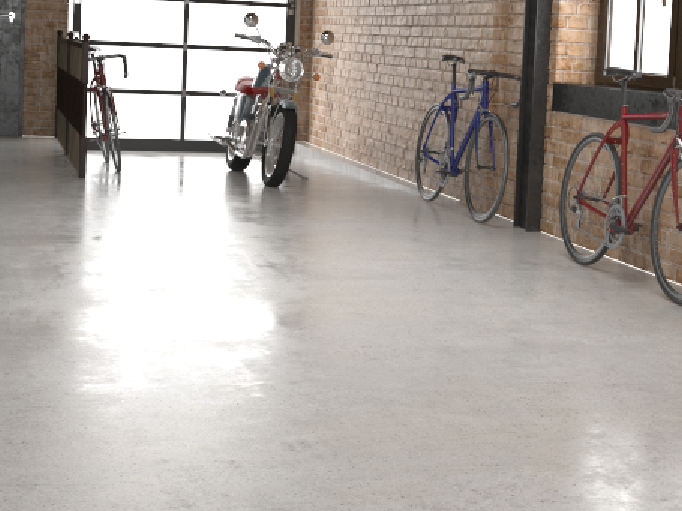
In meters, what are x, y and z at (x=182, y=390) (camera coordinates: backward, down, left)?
(-4.27, 0.42, 0.49)

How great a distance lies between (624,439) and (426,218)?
15.4 feet

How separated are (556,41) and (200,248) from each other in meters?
2.48

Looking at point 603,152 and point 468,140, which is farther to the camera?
point 468,140

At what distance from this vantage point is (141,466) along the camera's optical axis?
3.53 meters

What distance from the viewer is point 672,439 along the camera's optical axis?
387 centimetres

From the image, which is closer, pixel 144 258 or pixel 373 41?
pixel 144 258

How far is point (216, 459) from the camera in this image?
360cm

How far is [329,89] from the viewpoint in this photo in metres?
13.1

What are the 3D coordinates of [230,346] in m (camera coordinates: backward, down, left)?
(-4.86, 0.32, 0.39)

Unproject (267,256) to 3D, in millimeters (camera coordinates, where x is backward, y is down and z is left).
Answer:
(-6802, 4, 367)

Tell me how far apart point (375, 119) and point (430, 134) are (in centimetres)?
155

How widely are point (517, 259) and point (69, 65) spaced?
585 cm

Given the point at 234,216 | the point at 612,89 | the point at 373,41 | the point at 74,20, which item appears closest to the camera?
the point at 612,89

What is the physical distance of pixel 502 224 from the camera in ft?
27.4

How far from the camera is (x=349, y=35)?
40.4 ft

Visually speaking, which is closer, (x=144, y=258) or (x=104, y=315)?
(x=104, y=315)

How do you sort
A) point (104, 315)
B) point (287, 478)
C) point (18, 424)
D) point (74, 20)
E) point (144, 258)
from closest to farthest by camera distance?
point (287, 478) → point (18, 424) → point (104, 315) → point (144, 258) → point (74, 20)

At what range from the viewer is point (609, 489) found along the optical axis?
3.43 metres

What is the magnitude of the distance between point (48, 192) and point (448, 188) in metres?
2.79

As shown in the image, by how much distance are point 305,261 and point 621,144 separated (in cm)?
169

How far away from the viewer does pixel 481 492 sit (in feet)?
11.1

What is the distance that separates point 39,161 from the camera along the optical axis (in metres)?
11.1
